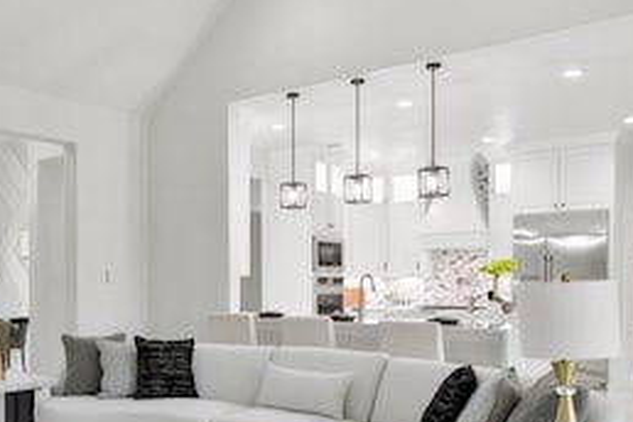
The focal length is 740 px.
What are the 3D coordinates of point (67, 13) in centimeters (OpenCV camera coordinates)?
(-214, -167, 618)

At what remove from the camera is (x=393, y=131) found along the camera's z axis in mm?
8695

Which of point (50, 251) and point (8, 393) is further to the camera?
point (50, 251)

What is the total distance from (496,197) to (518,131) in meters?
1.23

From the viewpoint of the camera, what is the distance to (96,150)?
7.33m

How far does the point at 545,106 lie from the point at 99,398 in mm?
5367

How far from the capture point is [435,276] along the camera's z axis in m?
10.5

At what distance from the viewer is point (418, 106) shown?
764 centimetres

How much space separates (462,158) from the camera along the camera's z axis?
10248mm

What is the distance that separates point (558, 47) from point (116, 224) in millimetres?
4309

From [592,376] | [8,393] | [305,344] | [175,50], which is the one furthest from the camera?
[592,376]

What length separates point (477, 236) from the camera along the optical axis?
10131 millimetres

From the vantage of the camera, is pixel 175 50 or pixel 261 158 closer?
pixel 175 50

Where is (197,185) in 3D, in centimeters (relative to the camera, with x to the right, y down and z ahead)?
(-123, -25, 742)

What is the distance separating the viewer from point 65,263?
23.6 ft

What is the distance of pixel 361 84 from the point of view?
674cm

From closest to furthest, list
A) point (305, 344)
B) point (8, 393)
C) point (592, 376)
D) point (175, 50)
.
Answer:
point (8, 393) → point (305, 344) → point (175, 50) → point (592, 376)

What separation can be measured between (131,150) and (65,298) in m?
1.72

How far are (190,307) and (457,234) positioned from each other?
4.30m

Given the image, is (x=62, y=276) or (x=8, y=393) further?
(x=62, y=276)

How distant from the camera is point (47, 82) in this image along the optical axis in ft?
22.1

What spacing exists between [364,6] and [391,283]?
4.95 m

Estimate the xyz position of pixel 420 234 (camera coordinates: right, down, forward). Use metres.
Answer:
(1.35, 0.36, 10.46)
